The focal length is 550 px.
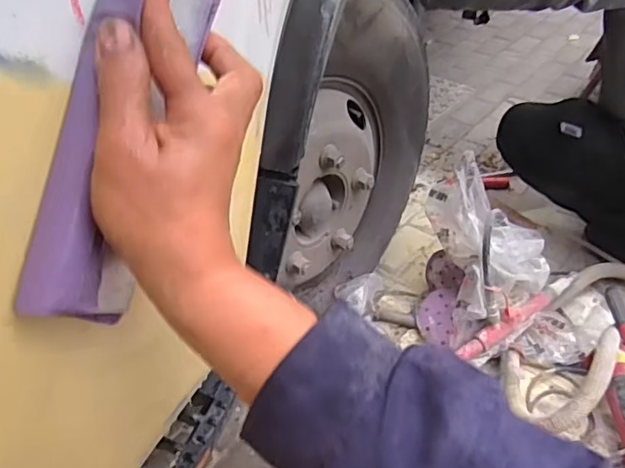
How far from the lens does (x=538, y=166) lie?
133.6 cm

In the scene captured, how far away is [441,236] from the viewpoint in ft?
3.894

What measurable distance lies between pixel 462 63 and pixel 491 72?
0.131 meters

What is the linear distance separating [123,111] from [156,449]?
38.4 cm

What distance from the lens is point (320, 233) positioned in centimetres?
100.0

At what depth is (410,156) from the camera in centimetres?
115.7

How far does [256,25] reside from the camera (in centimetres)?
46.5

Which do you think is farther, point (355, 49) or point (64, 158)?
point (355, 49)

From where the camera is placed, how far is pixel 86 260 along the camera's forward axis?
0.300 metres

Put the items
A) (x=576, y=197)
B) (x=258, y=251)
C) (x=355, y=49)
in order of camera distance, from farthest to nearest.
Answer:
(x=576, y=197)
(x=355, y=49)
(x=258, y=251)

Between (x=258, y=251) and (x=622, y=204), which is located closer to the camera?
(x=258, y=251)

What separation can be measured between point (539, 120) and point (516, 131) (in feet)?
0.223

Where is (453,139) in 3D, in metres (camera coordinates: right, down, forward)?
(0.470, -0.314, 1.836)

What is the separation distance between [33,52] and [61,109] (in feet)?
0.104

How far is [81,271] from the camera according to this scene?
29.9cm

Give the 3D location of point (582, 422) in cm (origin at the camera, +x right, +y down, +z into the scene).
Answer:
(51.2, 35.9, 104.2)

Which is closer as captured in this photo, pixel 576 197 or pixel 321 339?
pixel 321 339

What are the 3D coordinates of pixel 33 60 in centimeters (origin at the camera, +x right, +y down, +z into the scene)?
(-13.6, -8.4, 26.9)

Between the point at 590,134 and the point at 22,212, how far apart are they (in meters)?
1.209

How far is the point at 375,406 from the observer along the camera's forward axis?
278mm

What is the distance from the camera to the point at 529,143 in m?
1.325

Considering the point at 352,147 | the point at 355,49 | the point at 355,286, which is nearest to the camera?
the point at 355,49

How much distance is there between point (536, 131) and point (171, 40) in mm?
1181
